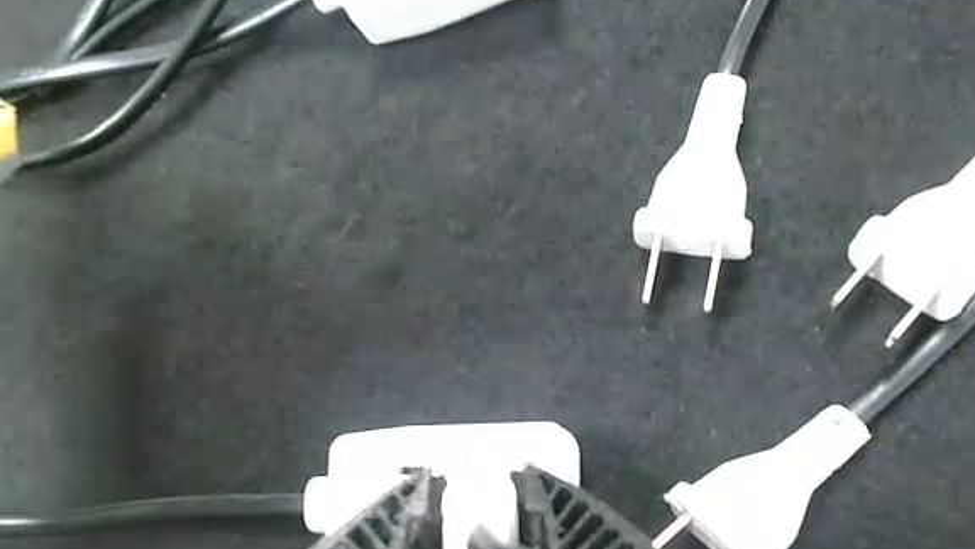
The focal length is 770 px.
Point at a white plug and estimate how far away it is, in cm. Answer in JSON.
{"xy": [694, 212], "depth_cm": 15.6}
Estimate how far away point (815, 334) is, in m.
0.158
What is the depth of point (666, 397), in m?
0.161
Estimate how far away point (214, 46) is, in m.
0.192
